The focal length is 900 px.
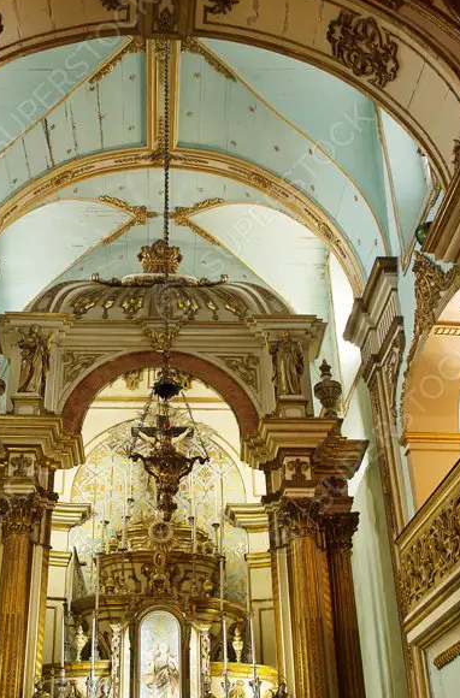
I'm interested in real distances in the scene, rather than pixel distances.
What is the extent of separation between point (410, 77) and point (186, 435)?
502cm

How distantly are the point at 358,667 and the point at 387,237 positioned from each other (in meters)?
5.06

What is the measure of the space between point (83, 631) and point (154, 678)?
1.56 m

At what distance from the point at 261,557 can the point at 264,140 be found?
242 inches

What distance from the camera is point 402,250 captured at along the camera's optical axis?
10420 mm

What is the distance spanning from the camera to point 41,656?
1070 cm

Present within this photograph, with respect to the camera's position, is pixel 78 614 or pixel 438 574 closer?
pixel 438 574

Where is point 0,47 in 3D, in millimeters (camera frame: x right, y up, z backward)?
(-1874, 2440, -7504)

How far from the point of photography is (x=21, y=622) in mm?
10237

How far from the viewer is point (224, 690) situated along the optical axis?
1040 cm

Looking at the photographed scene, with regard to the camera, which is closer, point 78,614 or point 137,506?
point 78,614

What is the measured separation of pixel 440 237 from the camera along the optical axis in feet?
21.8

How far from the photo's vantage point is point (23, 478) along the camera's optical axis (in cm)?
1114

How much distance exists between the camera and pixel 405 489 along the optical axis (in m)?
10.1

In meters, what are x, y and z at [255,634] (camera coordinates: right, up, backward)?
(0.40, -4.25, -13.10)

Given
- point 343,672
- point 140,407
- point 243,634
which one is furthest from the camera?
point 140,407

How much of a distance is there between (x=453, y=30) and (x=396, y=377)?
14.2 feet

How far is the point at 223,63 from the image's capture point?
10.8 meters

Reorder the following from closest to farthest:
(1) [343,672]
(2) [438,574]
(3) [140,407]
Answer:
1. (2) [438,574]
2. (1) [343,672]
3. (3) [140,407]

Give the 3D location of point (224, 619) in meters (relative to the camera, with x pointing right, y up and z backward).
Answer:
(-0.06, -3.37, -10.99)

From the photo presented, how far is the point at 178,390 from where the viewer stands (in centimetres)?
1041

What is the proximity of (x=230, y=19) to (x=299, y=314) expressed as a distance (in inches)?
243
